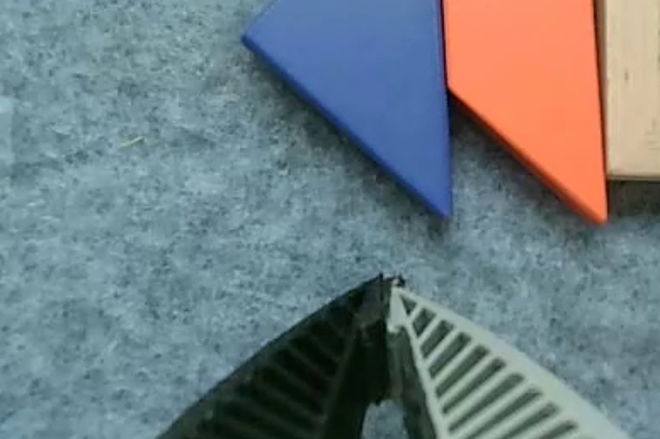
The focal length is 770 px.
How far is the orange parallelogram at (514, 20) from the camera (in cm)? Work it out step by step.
True span ≈ 2.5 cm
Endpoints: (442, 25), (593, 15)
Span in the image = √((593 − 442)² + (25 − 15)²) = 151 px
Depth = focal length × true span / span in the image = 770 × 2.5 / 151 = 12.7 cm
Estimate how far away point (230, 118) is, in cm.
13.6
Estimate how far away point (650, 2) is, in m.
0.13
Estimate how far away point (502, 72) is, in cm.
12.6
